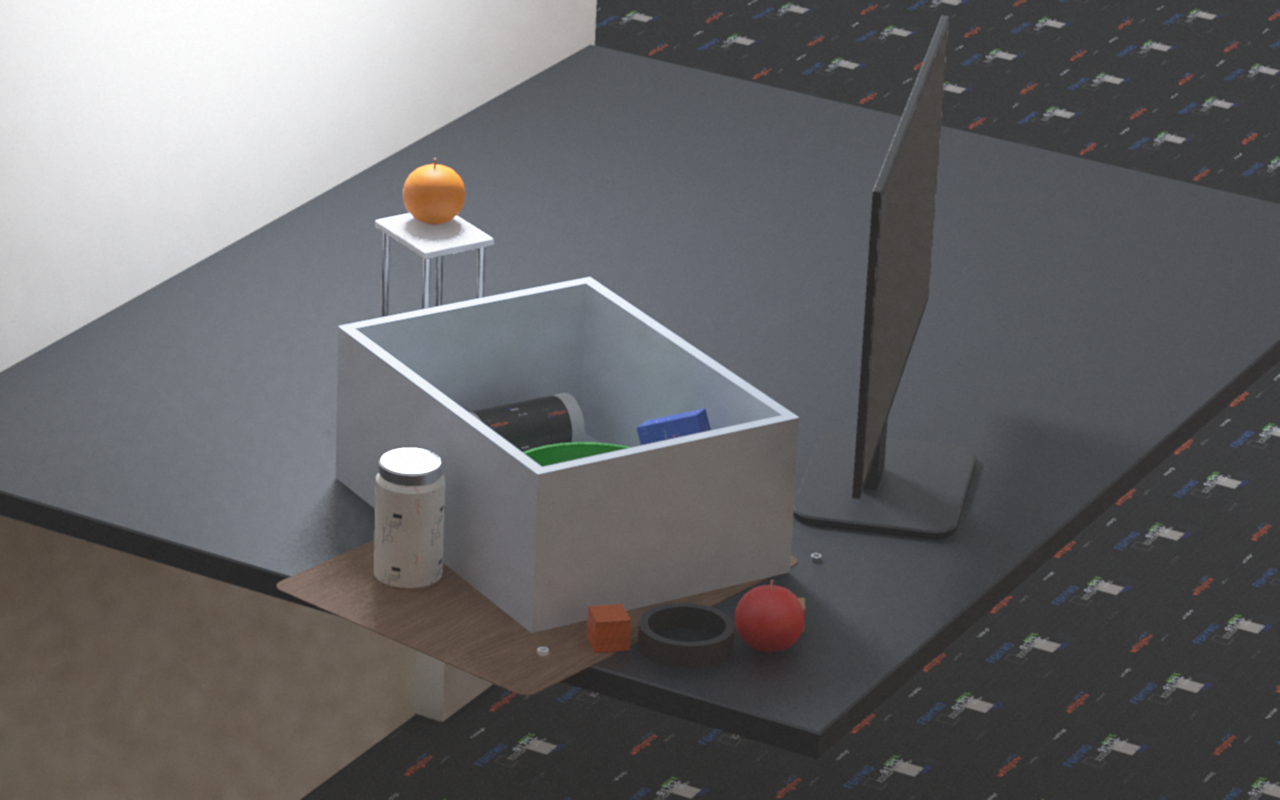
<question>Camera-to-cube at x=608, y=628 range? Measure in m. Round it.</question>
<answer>4.7</answer>
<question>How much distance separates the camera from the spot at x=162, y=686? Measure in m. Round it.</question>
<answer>5.7</answer>
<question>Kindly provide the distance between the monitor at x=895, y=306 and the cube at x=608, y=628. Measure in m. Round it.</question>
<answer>0.5</answer>
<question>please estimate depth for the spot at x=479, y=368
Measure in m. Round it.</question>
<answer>5.0</answer>
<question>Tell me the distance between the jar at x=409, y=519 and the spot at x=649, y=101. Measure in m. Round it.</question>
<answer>1.4</answer>
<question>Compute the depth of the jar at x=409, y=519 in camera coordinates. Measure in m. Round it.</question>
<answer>4.7</answer>
